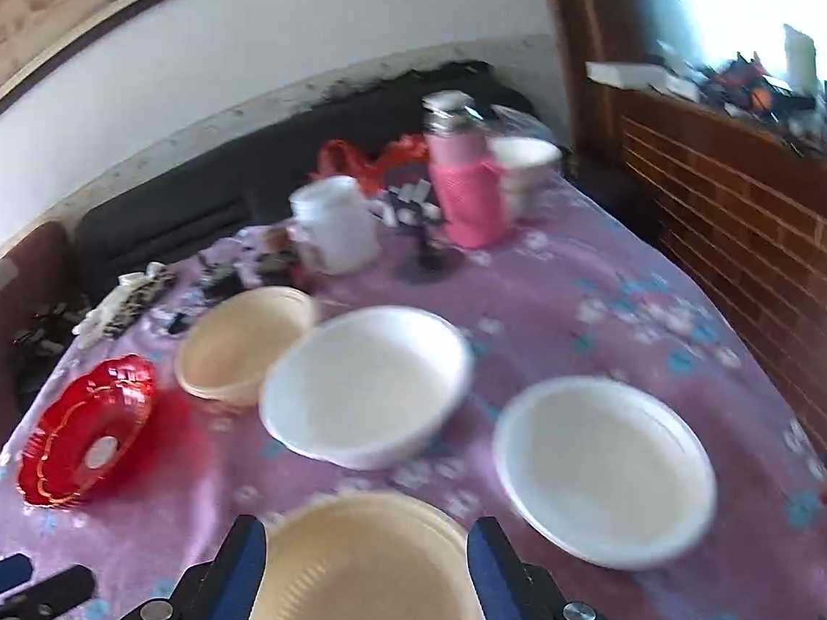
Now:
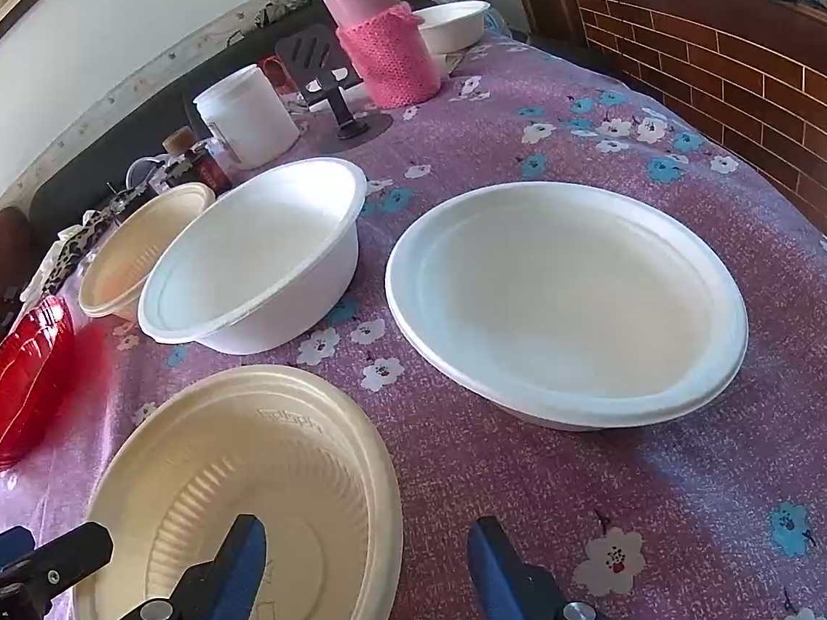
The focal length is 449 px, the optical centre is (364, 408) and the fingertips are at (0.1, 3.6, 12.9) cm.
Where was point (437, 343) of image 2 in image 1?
[516, 490]
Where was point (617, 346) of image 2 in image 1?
[628, 506]
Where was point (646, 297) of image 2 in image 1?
[652, 472]
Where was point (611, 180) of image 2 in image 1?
[642, 366]
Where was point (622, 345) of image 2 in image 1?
[631, 505]
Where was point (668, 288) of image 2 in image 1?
[668, 468]
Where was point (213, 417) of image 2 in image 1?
[342, 522]
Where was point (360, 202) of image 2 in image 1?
[465, 370]
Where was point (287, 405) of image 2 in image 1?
[400, 523]
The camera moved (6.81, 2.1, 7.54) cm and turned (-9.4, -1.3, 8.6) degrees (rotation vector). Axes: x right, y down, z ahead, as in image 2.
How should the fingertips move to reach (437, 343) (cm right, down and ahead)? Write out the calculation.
In image 1: (516, 490)
Lens distortion: too large to triangulate
Estimated depth ~ 13.1 cm
Right of the camera = (x - centre x) * depth / focal length = (437 - 364) * 13.1 / 449 = 2.1 cm
Down from the camera = (y - centre y) * depth / focal length = (343 - 408) * 13.1 / 449 = -1.9 cm
Offset = (right, down, depth) - fingertips = (2.1, -1.9, 13.1) - (0.1, 3.6, 12.9) = (2.0, -5.5, 0.2) cm
If I closed now, would that point be between the fingertips? no
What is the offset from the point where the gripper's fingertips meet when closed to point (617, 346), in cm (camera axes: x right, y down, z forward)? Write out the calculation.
In image 1: (628, 506)
Lens distortion: too large to triangulate
Estimated depth ~ 15.8 cm
Right of the camera ~ 10.2 cm
Down from the camera ~ -2.5 cm
Offset = (right, down, depth) - fingertips = (10.2, -2.5, 15.8) - (0.1, 3.6, 12.9) = (10.1, -6.1, 2.9) cm
If I closed now, would that point be between the fingertips? no
